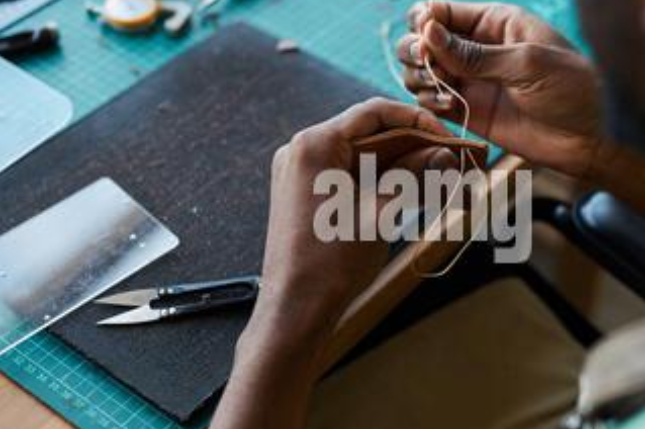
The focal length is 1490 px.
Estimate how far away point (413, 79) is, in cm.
105.3
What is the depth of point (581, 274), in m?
1.373
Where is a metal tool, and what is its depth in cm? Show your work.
Location: (180, 300)
Edges: (98, 322), (259, 288)
Apparent span = sqrt((259 - 98)^2 + (322 - 288)^2) = 165 px
Actual span: about 10.4 cm
Distance = focal length * actual span / apparent span = 1490 * 10.4 / 165 = 93.9 cm
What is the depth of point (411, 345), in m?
1.071
